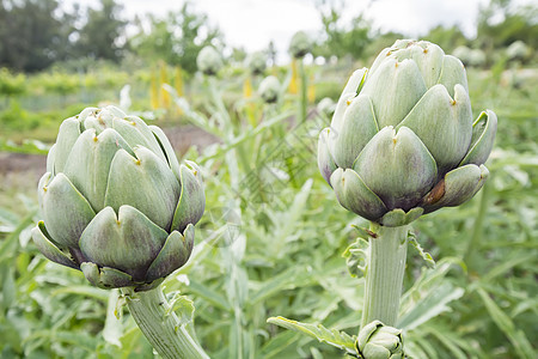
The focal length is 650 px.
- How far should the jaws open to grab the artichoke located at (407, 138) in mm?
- approx. 98 millimeters
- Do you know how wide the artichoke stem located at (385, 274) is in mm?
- approx. 22 millimeters
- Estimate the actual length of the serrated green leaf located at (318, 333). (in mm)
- approx. 52 millimeters
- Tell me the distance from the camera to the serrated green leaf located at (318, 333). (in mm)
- approx. 369 millimeters
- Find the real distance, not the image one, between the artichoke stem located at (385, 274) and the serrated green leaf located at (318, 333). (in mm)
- approx. 53 millimeters
